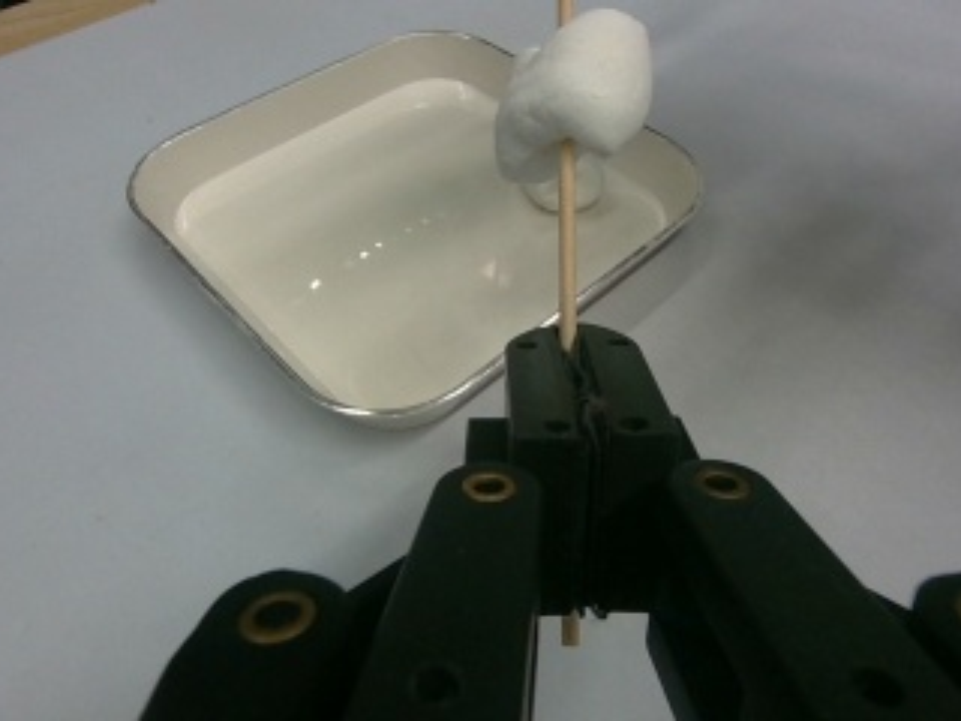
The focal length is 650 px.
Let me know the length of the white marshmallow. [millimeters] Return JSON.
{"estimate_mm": 32}
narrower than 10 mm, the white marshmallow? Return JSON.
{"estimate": false}
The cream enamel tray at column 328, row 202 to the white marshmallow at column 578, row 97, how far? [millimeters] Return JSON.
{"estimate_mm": 143}
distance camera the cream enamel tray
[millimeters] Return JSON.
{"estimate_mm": 234}
